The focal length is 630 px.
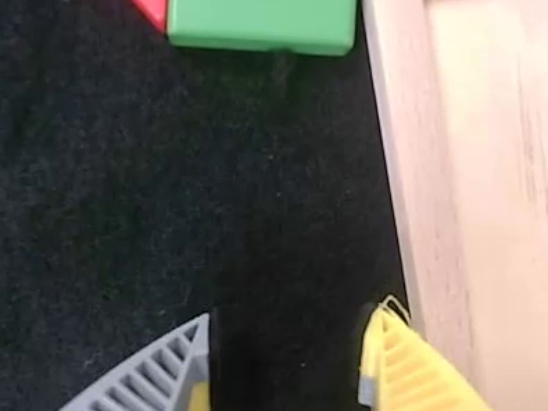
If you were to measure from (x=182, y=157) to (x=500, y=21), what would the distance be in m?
0.068

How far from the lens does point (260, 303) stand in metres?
0.127

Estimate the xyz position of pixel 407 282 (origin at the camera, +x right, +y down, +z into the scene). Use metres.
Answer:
(0.027, 0.015, 0.127)

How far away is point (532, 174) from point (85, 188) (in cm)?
9.0

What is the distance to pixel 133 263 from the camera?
0.124 m

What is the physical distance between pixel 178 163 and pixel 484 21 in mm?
67

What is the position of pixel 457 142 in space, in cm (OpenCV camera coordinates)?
(3.7, -1.3, 12.9)

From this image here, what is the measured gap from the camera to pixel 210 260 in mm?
126

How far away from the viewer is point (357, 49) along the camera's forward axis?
0.420 feet

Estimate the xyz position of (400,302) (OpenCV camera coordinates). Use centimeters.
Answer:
(2.6, 2.0, 13.0)

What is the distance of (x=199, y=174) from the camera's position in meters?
0.126

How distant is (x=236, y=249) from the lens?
126mm

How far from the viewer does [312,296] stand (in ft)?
0.420

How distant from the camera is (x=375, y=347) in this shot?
11.6 cm

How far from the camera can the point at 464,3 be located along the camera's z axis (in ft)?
0.421

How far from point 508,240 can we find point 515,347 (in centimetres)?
2.2

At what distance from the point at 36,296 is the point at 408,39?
8.8 centimetres

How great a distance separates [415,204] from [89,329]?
0.225 ft
